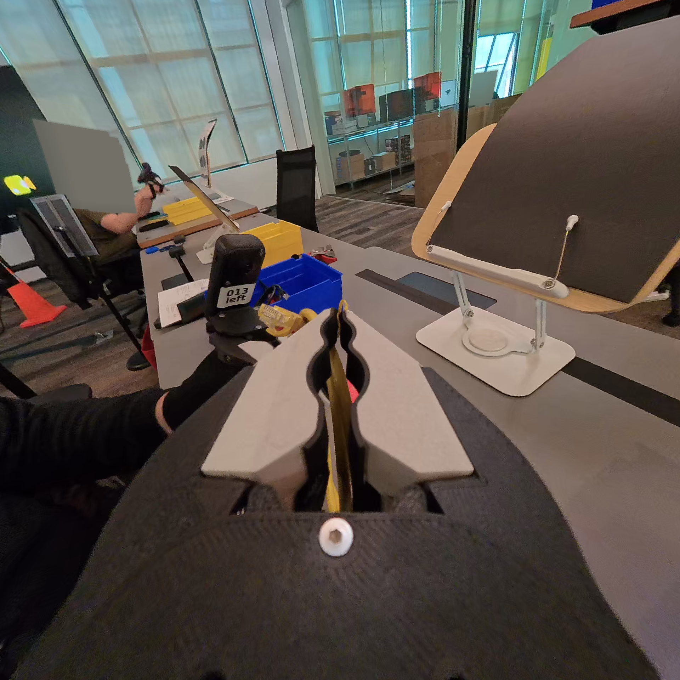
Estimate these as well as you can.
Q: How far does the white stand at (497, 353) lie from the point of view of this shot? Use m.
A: 0.493 meters
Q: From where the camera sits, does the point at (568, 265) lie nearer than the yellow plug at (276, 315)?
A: No
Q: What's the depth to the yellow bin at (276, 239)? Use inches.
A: 41.0 inches
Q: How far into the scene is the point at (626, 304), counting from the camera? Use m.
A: 0.297 meters
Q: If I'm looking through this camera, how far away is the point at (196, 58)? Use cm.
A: 392.1 centimeters
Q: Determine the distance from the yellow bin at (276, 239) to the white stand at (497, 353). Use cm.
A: 84.2 centimeters
